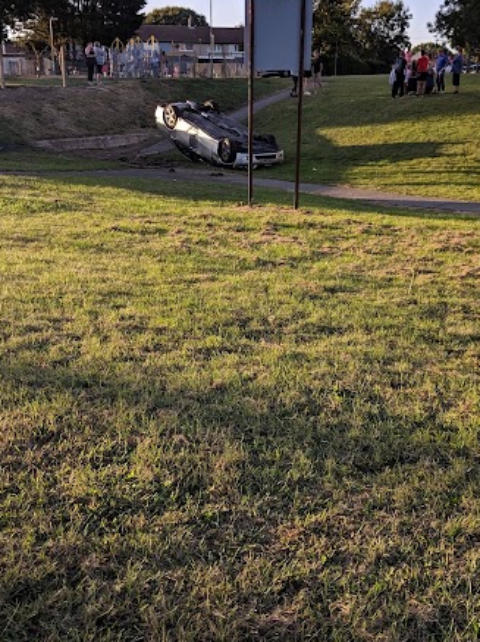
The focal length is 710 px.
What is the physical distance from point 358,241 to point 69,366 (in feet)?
17.3

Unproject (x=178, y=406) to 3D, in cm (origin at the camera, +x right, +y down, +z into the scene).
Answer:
(-34, 47, 392)

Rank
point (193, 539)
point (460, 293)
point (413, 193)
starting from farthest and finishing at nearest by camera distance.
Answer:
point (413, 193) > point (460, 293) > point (193, 539)

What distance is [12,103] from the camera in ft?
86.1

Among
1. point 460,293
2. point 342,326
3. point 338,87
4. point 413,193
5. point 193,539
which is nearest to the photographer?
point 193,539

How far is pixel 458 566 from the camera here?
263cm

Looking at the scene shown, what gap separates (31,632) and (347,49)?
220 feet

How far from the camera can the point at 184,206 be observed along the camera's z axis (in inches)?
454

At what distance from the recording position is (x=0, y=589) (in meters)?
2.47

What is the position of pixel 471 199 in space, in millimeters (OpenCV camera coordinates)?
(4882, -2560, 14851)

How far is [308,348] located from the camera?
4.85m

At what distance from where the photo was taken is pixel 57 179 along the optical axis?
14.6 meters

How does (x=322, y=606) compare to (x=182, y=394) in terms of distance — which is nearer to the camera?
(x=322, y=606)

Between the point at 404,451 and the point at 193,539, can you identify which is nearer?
the point at 193,539

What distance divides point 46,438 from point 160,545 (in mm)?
1101

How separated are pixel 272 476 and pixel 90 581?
100 cm

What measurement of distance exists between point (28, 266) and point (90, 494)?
4.53m

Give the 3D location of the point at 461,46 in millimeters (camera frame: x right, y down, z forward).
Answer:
(22582, -27916, 72422)

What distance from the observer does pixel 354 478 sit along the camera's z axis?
127 inches

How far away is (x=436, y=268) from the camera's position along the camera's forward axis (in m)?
7.53

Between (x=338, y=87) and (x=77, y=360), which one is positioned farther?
(x=338, y=87)

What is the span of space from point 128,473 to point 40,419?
75 cm

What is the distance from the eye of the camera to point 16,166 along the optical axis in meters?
17.2
